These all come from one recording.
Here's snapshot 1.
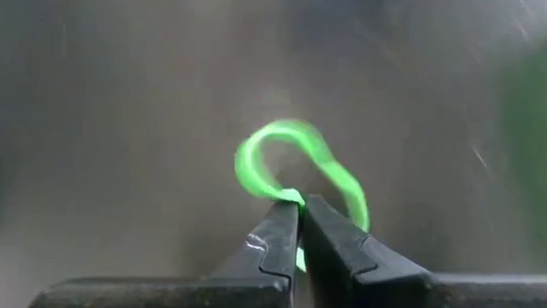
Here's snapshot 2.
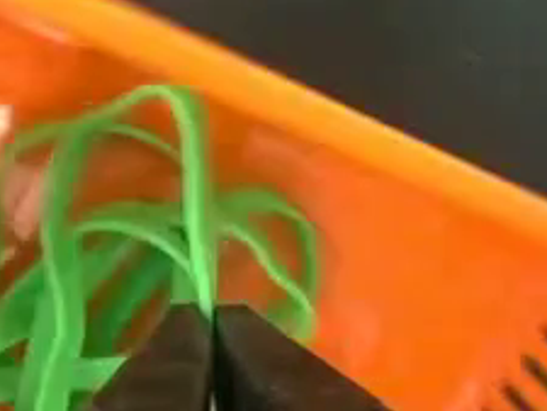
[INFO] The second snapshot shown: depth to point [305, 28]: 14.5 centimetres
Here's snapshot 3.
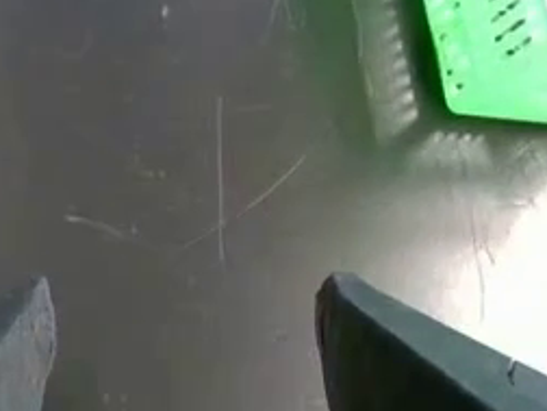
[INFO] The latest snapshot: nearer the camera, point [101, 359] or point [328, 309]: point [328, 309]
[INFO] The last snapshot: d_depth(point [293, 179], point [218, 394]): 3.5 centimetres
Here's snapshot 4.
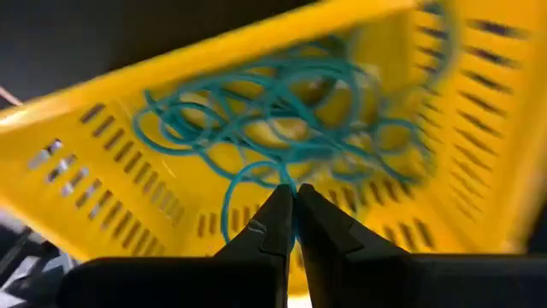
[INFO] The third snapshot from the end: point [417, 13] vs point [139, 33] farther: point [417, 13]
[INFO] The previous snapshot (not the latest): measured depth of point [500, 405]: 7.1 centimetres
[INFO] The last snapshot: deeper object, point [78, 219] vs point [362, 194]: point [362, 194]
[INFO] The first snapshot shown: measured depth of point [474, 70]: 14.1 centimetres
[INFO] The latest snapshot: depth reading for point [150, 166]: 14.5 centimetres
